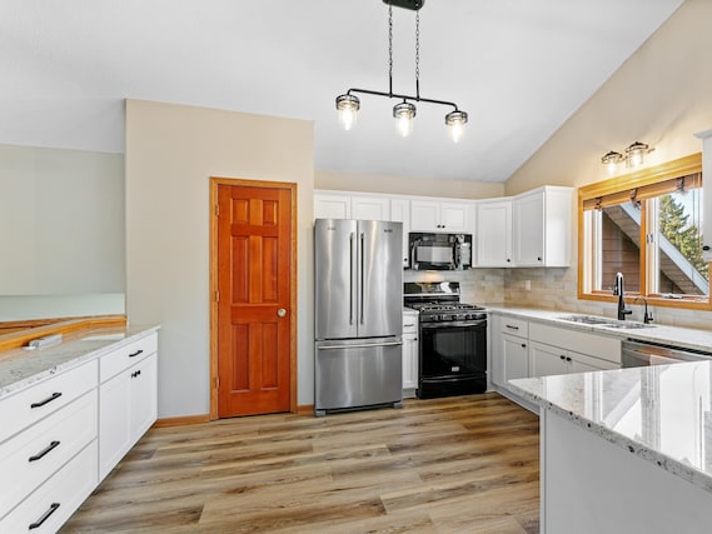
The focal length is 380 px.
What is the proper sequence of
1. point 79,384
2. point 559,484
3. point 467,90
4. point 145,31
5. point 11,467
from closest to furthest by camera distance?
point 559,484 → point 11,467 → point 79,384 → point 145,31 → point 467,90

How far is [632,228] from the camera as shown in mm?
3273

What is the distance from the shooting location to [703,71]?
253 centimetres

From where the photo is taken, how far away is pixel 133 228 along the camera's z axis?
317 cm

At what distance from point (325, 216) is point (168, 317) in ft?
5.57

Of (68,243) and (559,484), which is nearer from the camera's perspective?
(559,484)

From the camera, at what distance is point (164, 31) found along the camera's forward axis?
8.59ft

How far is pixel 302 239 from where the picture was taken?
346cm

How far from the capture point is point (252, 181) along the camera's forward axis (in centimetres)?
338

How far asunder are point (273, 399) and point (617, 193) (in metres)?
3.58

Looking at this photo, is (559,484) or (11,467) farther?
(11,467)

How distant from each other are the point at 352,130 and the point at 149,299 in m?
2.37

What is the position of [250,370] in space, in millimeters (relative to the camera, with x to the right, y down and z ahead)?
(-915, 910, 3363)

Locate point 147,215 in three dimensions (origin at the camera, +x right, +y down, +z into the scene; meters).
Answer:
(-1.71, -0.42, 3.19)

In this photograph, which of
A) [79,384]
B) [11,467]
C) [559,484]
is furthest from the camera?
[79,384]

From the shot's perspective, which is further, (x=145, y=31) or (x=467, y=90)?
(x=467, y=90)

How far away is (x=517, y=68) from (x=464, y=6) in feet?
2.66

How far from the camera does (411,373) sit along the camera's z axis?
3715 mm

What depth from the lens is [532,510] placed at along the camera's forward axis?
6.40 feet

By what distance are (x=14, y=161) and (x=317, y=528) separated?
13.3ft

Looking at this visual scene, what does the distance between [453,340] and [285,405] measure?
1712mm

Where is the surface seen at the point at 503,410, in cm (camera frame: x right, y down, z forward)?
(134, 130, 336)

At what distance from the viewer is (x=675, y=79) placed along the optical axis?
8.94ft
